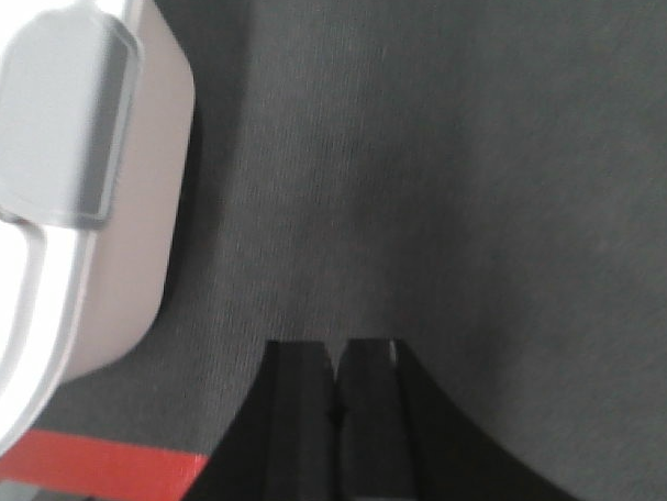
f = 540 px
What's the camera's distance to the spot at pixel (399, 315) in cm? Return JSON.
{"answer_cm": 28.9}
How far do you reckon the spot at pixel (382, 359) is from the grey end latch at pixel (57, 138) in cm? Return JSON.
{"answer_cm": 11.7}
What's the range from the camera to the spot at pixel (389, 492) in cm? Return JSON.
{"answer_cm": 7.4}
